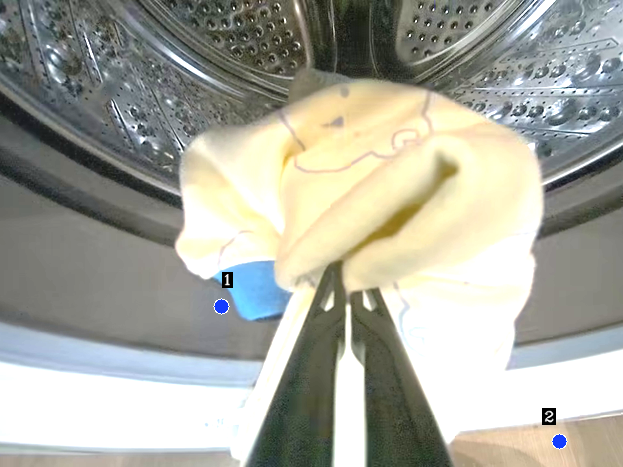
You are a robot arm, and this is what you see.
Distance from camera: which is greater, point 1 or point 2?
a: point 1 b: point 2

b

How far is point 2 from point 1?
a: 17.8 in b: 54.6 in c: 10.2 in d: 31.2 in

a

